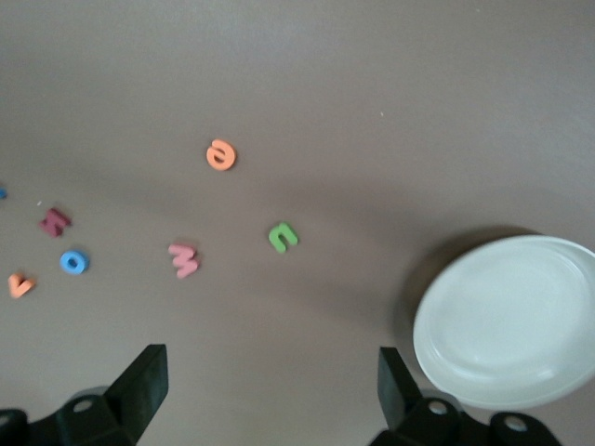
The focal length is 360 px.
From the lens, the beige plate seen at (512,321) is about 0.370 metres away.
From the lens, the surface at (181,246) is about 0.360 metres away.
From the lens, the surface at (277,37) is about 0.299 metres away.
